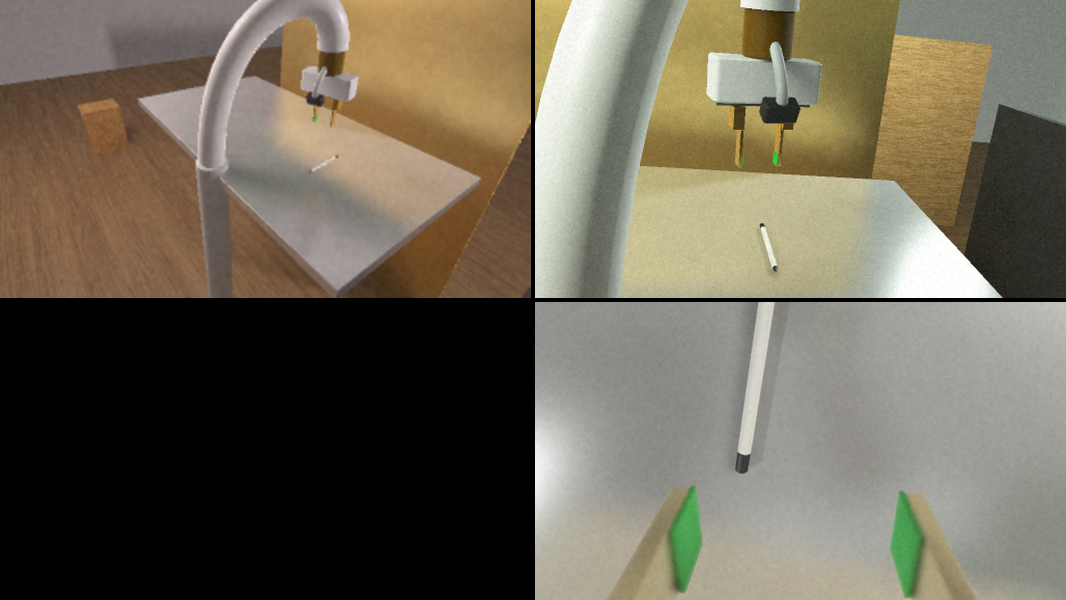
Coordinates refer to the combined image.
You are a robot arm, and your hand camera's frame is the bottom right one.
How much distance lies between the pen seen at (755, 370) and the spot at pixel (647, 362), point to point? 59 mm.
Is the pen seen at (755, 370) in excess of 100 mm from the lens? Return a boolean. True
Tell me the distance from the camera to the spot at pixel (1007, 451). 223 mm.
